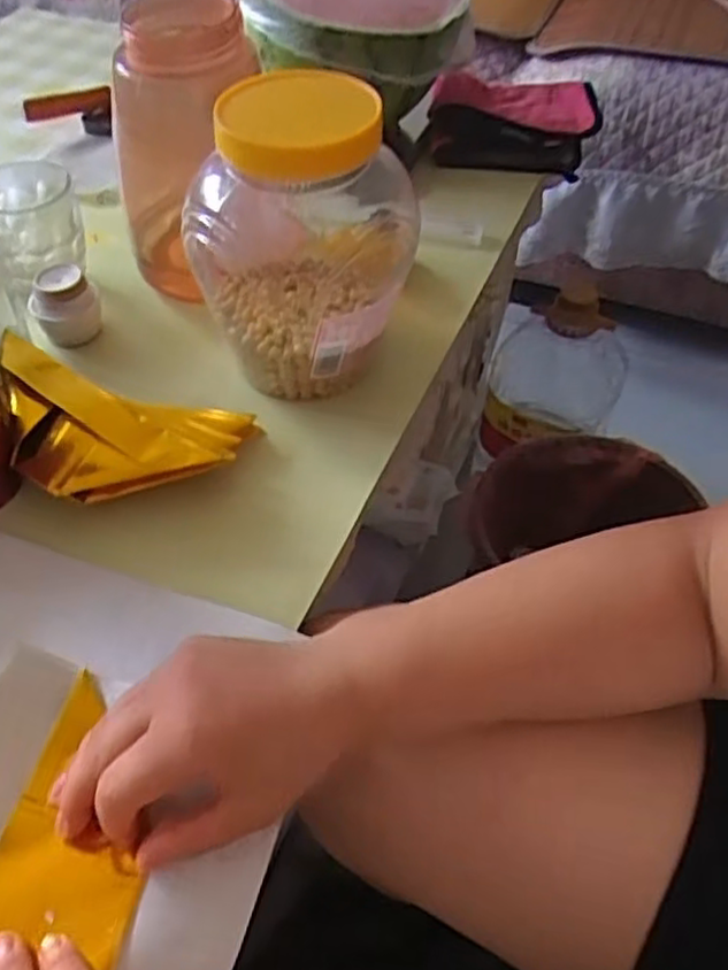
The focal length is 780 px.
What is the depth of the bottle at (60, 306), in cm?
59.6
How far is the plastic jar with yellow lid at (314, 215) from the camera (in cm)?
51.4
